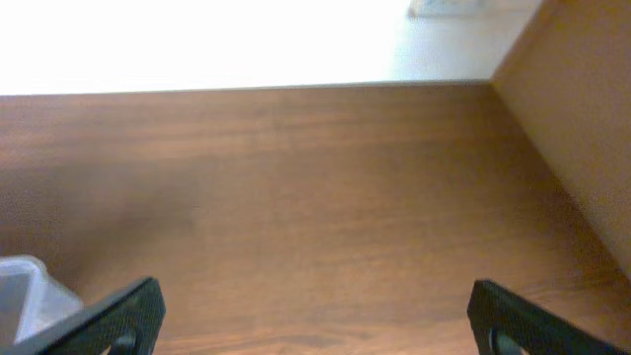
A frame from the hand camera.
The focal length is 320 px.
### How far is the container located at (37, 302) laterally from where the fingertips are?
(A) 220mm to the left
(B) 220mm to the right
A

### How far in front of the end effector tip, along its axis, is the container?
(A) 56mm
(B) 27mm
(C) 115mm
C

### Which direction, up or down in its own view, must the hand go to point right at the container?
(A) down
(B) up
A

